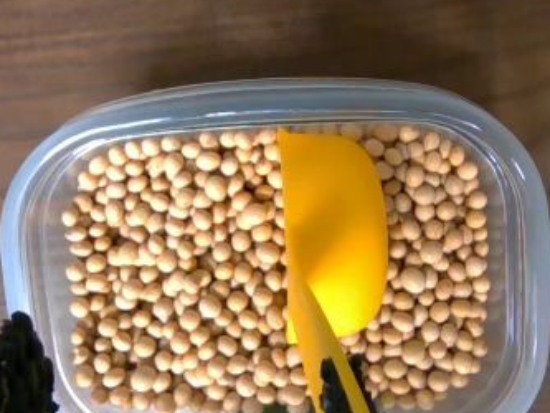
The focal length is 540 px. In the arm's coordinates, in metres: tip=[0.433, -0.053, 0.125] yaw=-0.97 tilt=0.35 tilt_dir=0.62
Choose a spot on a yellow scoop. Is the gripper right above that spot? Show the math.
Yellow scoop: at (332, 192)
Spot straight below the gripper: (299, 282)
Error right in the image ≈ 0.009 m
Error up in the image ≈ 0.023 m
Image right, in the arm's axes = (cos(yaw), sin(yaw)) = (cos(-0.97), sin(-0.97)) = (0.565, -0.825)
Image up, in the arm's axes = (-sin(yaw), cos(yaw)) = (0.825, 0.565)
Move = error right × image right + error up × image up = 0.009 × (0.565, -0.825) + 0.023 × (0.825, 0.565) = (0.024, 0.006) m
Goal = tip + move = (0.433, -0.053) + (0.024, 0.006) = (0.457, -0.047) m
Distance to move = √(0.024² + 0.006²) = 0.025 m
Lined up (within 0.02 m)? 0.025 ≥ 0.02, so no
